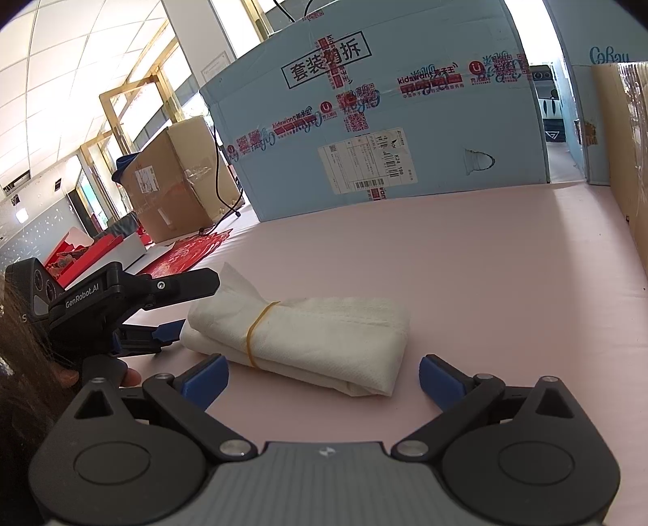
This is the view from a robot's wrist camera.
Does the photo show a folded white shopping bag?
Yep.
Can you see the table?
Yep.
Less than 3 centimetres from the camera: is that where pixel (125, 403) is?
Nope.
